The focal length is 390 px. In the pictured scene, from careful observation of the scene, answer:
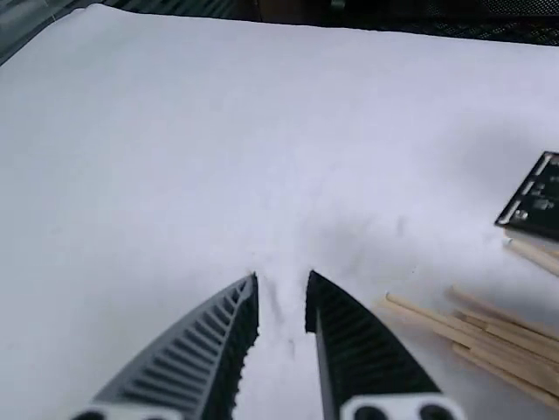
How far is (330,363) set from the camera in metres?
0.092

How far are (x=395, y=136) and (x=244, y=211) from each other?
139 mm

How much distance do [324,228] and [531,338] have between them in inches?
5.15

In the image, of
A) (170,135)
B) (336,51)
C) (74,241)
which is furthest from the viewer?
(336,51)

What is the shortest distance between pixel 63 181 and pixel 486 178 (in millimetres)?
325

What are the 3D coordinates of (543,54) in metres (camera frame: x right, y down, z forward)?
(0.252, -0.149, 0.376)

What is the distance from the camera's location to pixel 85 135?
35.7cm

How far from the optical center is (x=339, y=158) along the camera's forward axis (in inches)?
12.21

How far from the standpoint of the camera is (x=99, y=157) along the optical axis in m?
0.336

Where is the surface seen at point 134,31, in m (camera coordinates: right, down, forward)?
(-0.177, -0.217, 0.481)

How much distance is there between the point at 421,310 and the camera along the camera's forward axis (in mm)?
226

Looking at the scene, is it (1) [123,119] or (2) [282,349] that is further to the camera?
(1) [123,119]

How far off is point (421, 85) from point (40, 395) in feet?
1.208

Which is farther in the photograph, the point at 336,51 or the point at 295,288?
the point at 336,51

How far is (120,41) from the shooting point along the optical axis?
46.8 centimetres

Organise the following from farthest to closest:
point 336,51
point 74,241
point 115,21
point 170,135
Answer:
point 115,21, point 336,51, point 170,135, point 74,241

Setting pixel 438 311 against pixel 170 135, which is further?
pixel 170 135

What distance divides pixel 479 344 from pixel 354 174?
0.461ft

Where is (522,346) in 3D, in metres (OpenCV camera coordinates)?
(0.128, 0.071, 0.208)

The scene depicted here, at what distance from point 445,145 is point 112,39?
1.304ft

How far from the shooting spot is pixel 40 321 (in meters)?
0.244

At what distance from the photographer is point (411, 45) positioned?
0.407 m

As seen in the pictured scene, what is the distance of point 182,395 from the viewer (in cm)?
8.2
